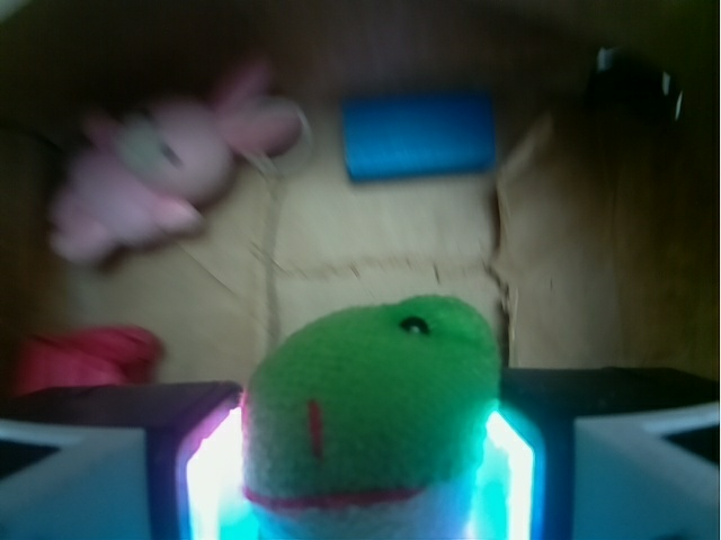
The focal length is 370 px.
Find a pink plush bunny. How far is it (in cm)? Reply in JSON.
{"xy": [136, 186], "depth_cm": 13.5}
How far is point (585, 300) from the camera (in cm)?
15.8
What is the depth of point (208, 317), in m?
0.163
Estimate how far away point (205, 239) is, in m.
0.165
